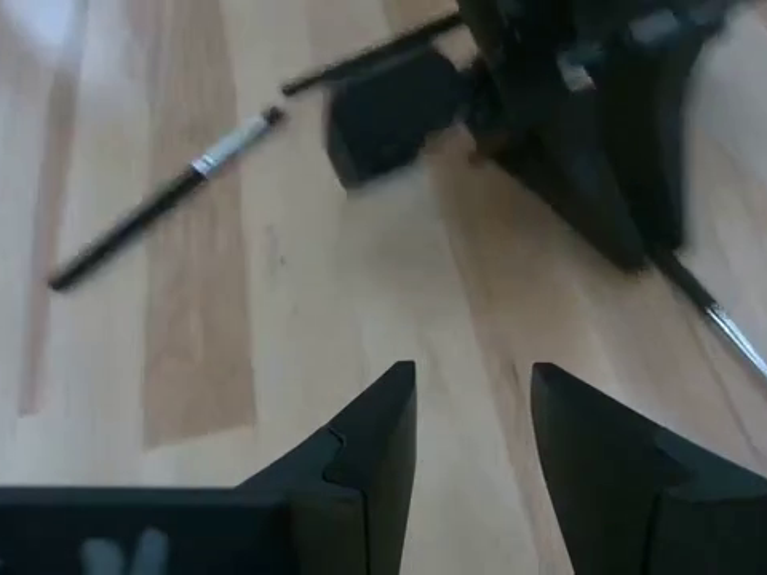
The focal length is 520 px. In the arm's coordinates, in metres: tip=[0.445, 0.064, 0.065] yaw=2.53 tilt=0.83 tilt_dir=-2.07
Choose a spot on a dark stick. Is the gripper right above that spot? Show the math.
Dark stick: pixel (179, 189)
Spot straight below the gripper: (480, 444)
Offset right in the image ≈ -0.134 m
Offset up in the image ≈ 0.116 m
Image right, in the arm's axes = (cos(yaw), sin(yaw)) = (cos(2.53), sin(2.53)) = (-0.819, 0.574)
Image up, in the arm's axes = (-sin(yaw), cos(yaw)) = (-0.574, -0.819)
Move = offset right · image right + offset up · image up = -0.134 · (-0.819, 0.574) + 0.116 · (-0.574, -0.819) = (0.043, -0.172) m
Target = tip + move = (0.445, 0.064) + (0.043, -0.172) = (0.488, -0.108) m
Length of the move = √(0.043² + (-0.172)²) = 0.177 m
Lined up (within 0.02 m)? 0.177 ≥ 0.02, so no
